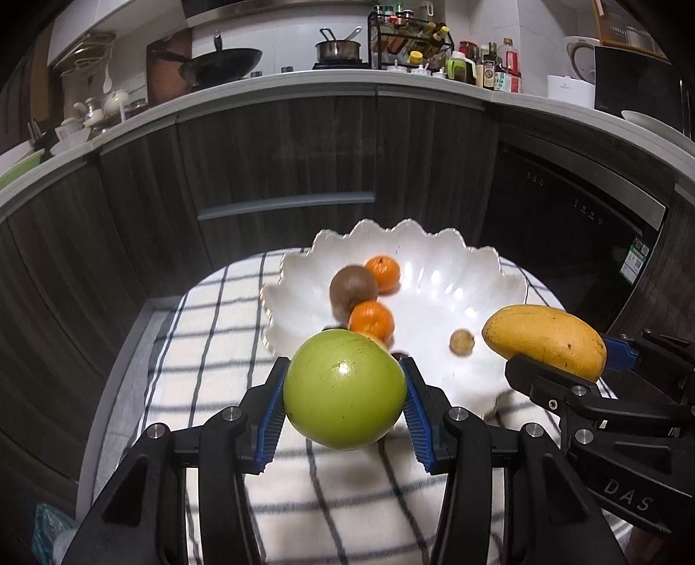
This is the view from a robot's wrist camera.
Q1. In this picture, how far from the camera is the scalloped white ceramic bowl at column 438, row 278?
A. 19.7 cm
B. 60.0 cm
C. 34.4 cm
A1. C. 34.4 cm

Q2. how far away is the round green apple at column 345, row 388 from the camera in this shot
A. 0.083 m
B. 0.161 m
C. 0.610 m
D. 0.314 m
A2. A. 0.083 m

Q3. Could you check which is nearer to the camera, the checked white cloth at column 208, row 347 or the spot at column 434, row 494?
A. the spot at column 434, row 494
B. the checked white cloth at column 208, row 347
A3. A. the spot at column 434, row 494

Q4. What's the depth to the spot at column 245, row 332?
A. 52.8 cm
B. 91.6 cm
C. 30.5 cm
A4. C. 30.5 cm

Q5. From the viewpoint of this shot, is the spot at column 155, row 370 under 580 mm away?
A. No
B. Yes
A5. B. Yes

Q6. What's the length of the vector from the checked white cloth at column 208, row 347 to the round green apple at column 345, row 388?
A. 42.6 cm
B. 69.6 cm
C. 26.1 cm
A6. C. 26.1 cm

